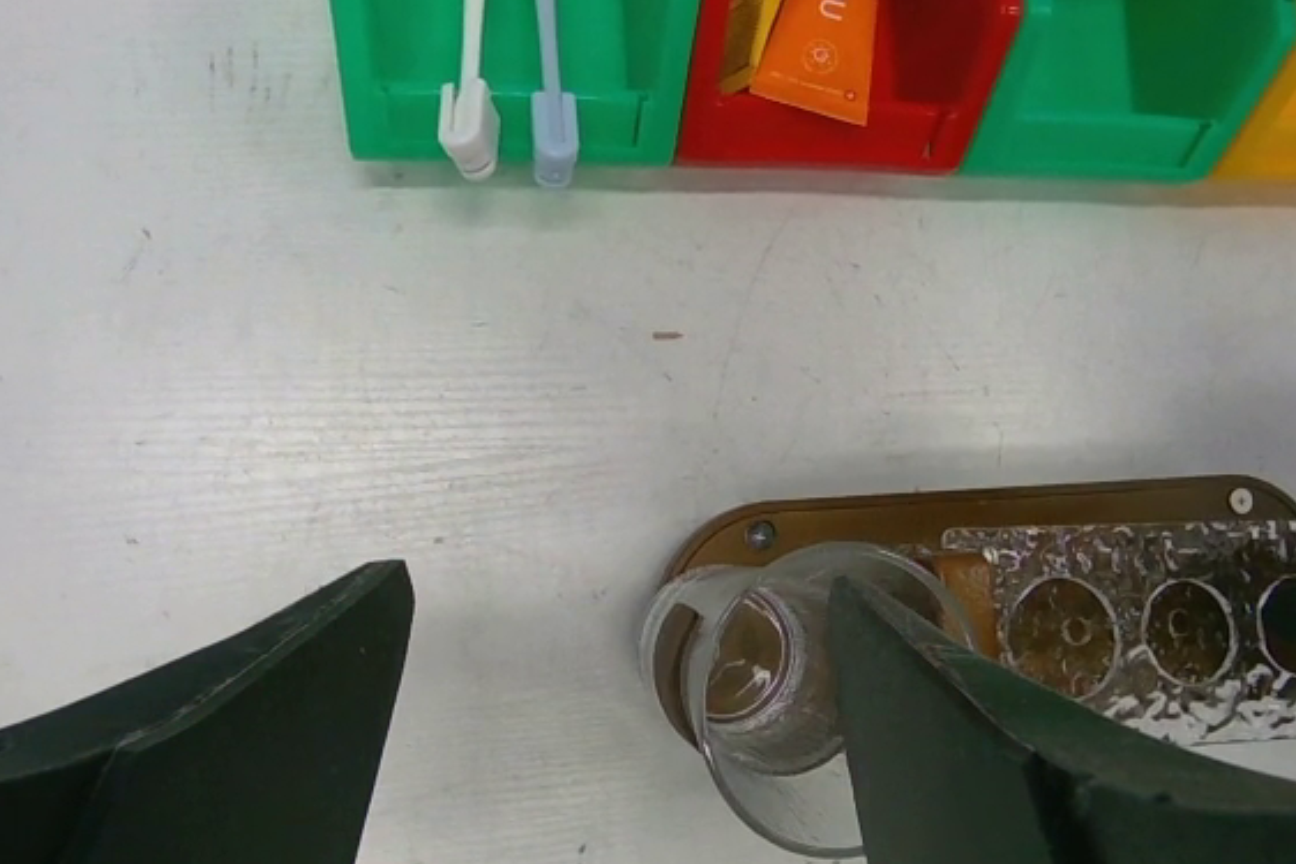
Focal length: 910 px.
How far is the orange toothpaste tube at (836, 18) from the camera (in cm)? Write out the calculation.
Actual span ~ 3.7 cm
Edge pixels: (781, 13), (875, 23)
Apparent span = sqrt((875 - 781)**2 + (23 - 13)**2) = 95 px
Depth = focal length * actual span / apparent span = 910 * 3.7 / 95 = 35.4 cm
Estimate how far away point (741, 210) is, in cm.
38.4
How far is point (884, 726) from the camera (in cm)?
11.3
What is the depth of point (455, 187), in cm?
36.1
